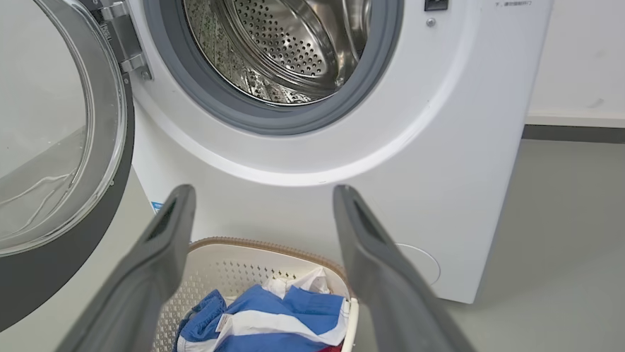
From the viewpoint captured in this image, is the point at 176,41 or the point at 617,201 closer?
the point at 176,41

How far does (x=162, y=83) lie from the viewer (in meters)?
0.52

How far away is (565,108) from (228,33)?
2.808 ft

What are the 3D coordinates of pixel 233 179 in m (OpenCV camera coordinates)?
(-0.133, 0.006, 0.574)

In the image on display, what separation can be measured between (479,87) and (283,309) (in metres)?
0.38

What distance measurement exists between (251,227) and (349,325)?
27.8 centimetres

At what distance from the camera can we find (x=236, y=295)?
2.062ft

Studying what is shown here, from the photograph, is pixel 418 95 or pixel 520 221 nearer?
pixel 418 95

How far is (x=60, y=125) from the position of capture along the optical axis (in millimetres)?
417

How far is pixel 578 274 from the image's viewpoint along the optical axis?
0.66m

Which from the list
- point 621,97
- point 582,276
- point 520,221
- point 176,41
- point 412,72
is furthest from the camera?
point 621,97

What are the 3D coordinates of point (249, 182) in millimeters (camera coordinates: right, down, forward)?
(-104, 11, 567)

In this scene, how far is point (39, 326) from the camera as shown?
624mm

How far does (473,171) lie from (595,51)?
0.67 m

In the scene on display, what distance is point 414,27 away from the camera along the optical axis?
0.39 m

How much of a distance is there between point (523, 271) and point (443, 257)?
22.4cm

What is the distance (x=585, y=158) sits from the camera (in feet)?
3.05

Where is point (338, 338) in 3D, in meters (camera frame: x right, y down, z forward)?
(0.033, 0.214, 0.471)

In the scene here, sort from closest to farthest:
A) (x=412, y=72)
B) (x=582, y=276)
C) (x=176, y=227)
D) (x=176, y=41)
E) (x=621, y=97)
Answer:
(x=176, y=227) → (x=412, y=72) → (x=176, y=41) → (x=582, y=276) → (x=621, y=97)

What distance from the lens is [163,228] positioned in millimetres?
89

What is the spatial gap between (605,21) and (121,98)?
3.287 ft

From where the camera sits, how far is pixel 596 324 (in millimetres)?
584

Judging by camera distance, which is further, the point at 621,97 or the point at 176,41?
the point at 621,97
